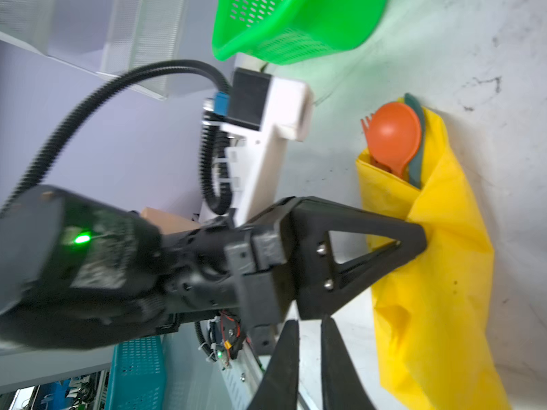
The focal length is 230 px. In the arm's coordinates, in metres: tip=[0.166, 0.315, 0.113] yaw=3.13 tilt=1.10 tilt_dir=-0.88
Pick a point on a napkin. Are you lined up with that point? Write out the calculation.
Napkin: at (444, 284)
Spot straight below the gripper: (399, 311)
Gap right in the image: about 0.028 m
Gap up in the image: about 0.015 m
Image right, in the arm's axes = (cos(yaw), sin(yaw)) = (cos(3.13), sin(3.13)) = (-1.000, 0.012)
Image up, in the arm's axes = (-sin(yaw), cos(yaw)) = (-0.012, -1.000)
Move = gap right * image right + gap up * image up = 0.028 * (-1.000, 0.012) + 0.015 * (-0.012, -1.000) = (-0.028, -0.015) m
New position = tip + move = (0.166, 0.315) + (-0.028, -0.015) = (0.138, 0.300) m
Length of the move = sqrt((-0.028)^2 + (-0.015)^2) = 0.032 m
Lined up (within 0.02 m)? 0.032 >= 0.02, so no
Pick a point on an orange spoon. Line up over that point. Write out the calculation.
Orange spoon: at (395, 135)
Spot straight below the gripper: (399, 311)
Gap right in the image: about 0.008 m
Gap up in the image: about 0.109 m
Image right, in the arm's axes = (cos(yaw), sin(yaw)) = (cos(3.13), sin(3.13)) = (-1.000, 0.012)
Image up, in the arm's axes = (-sin(yaw), cos(yaw)) = (-0.012, -1.000)
Move = gap right * image right + gap up * image up = 0.008 * (-1.000, 0.012) + 0.109 * (-0.012, -1.000) = (-0.009, -0.109) m
New position = tip + move = (0.166, 0.315) + (-0.009, -0.109) = (0.157, 0.206) m
Length of the move = sqrt((-0.009)^2 + (-0.109)^2) = 0.109 m
Lined up before moving (within 0.02 m)? 0.109 >= 0.02, so no
